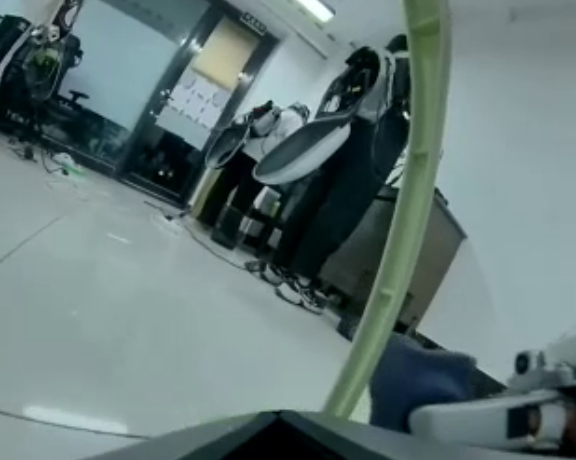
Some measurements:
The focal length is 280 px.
Tell me how far it is between the surface at (36,425) and the surface at (472,92).
Answer: ~2.60 m.
Is it the case that the surface at (103,216) lies farther from the camera than the surface at (15,395)? (Y/N)
Answer: Y.
If you measured from the camera, would the surface at (99,175) or the surface at (36,425) be closer?
Answer: The surface at (36,425).
Of the surface at (440,280) and the surface at (198,47), is the latter farther from the camera? (Y/N)
Answer: Y.
Give an estimate of the distance between the surface at (103,216) and the surface at (99,175).
Answer: ~1.93 m.
If you measured straight from the surface at (198,47) to the surface at (15,395) with a ruler, what would you get?
Answer: ~3.80 m.
Find the distance between the surface at (472,92) and the camera.
Answer: ~1.85 m.
